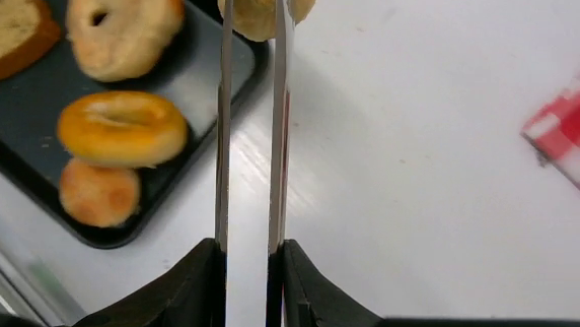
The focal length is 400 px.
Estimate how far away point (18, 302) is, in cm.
35.8
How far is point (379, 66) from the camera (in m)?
0.348
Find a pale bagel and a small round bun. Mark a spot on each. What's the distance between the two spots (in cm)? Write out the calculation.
Pale bagel: pixel (121, 129), depth ≈ 29.2 cm
Small round bun: pixel (100, 197), depth ≈ 31.7 cm
Offset across the image ≈ 5.6 cm
Depth offset = 31.7 − 29.2 = 2.5 cm
Distance = √(offset across the image² + depth offset²) = √(5.6² + 2.5²) = 6.1 cm
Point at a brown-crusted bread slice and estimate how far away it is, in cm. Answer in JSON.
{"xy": [2, 27], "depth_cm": 34.5}
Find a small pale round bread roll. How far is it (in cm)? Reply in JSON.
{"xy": [126, 11], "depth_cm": 31.3}
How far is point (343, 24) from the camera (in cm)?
35.2
